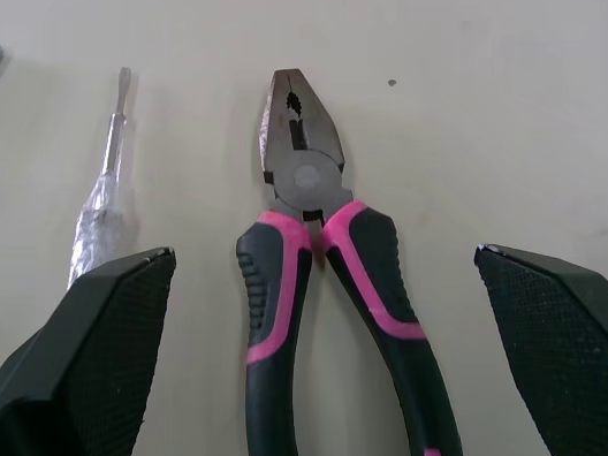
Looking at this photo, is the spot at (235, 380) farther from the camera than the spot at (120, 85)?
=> nope
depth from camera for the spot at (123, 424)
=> About 72 mm.
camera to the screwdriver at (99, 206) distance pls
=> It's about 162 mm away.
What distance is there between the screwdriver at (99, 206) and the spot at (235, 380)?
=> The distance is about 78 mm.
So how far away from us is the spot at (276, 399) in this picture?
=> It's 122 mm away.
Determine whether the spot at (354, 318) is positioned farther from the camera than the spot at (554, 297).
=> yep
